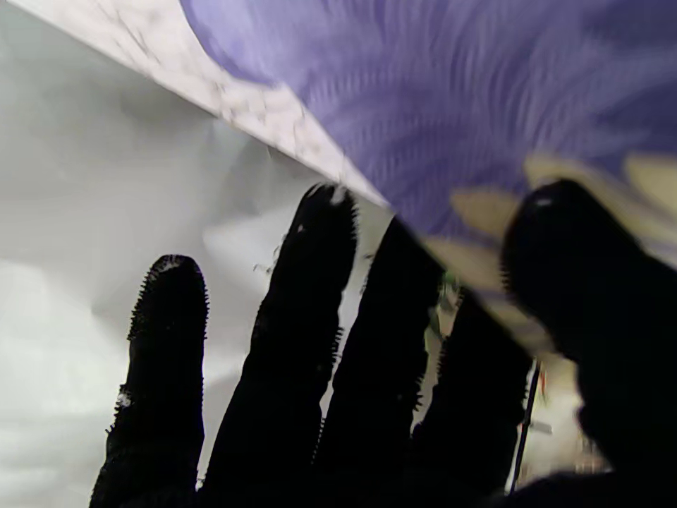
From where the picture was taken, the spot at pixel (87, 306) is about 47.5 cm away.
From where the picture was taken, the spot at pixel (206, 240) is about 65.6 cm away.
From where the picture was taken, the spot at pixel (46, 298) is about 43.9 cm away.
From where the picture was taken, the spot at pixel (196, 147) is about 59.9 cm away.
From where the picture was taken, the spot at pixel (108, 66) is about 48.7 cm away.
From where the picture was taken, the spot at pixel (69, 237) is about 45.3 cm away.
